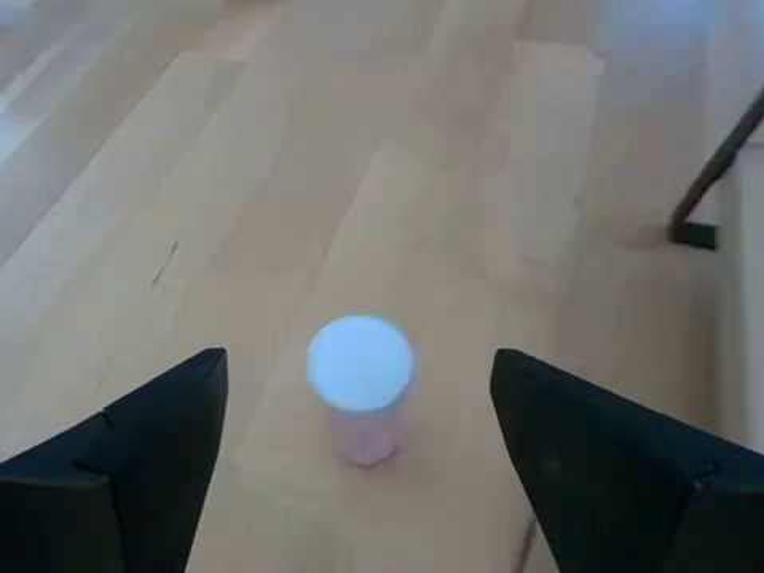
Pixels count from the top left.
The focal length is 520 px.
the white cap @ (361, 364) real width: 26 mm
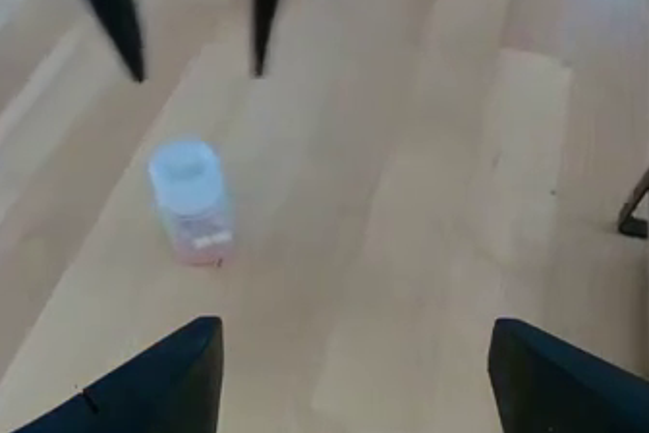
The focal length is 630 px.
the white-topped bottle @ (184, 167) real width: 32 mm
